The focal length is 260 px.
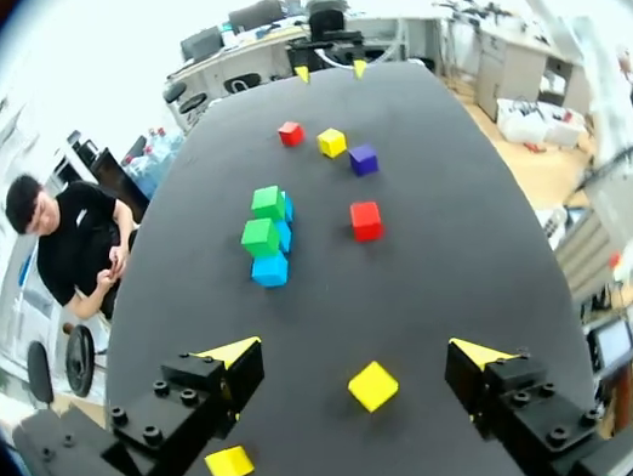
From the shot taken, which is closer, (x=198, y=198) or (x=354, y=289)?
(x=354, y=289)

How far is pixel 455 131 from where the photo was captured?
0.38 meters

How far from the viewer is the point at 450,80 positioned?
2022mm

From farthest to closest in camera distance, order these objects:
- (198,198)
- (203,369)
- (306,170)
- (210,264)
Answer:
(198,198) > (306,170) > (210,264) > (203,369)

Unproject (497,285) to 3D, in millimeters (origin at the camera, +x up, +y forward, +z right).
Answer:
(-50, 219, 192)

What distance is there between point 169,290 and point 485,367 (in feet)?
1.27

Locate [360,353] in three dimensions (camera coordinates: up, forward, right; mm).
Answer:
(-111, 225, 40)

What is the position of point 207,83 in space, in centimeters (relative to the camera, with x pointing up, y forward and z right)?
(197.9, 264.8, -147.2)

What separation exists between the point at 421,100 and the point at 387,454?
1.968 ft

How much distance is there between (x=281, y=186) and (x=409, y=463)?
388mm

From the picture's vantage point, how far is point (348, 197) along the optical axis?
33.9 cm

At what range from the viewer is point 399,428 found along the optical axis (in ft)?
0.57

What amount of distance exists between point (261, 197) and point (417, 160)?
0.23 metres

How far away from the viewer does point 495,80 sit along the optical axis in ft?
4.27

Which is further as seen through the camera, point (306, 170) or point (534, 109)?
point (534, 109)

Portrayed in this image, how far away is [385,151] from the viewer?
1.242ft

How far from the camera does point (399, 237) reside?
285mm

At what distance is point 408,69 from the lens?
1.899 ft

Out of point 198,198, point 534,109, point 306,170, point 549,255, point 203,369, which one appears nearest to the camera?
point 203,369

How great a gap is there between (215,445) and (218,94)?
3547 millimetres

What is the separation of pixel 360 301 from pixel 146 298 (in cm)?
33.5

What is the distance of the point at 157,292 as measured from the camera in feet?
1.11

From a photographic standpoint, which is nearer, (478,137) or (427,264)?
(427,264)
